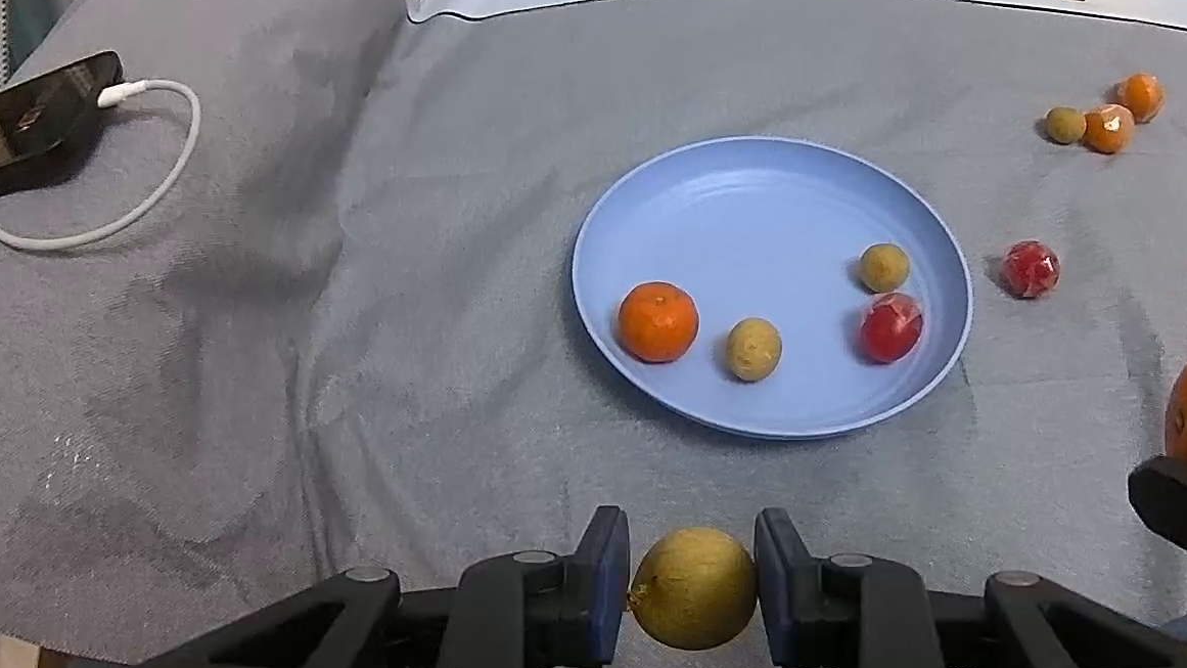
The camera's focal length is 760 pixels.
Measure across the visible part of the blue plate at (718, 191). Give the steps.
Actual size ≈ 20.1 cm
Edges: (573, 289), (970, 289)
Apparent size = 970 - 573 = 397 px
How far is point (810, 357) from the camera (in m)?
0.368
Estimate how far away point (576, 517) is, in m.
0.318
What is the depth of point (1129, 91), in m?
0.501
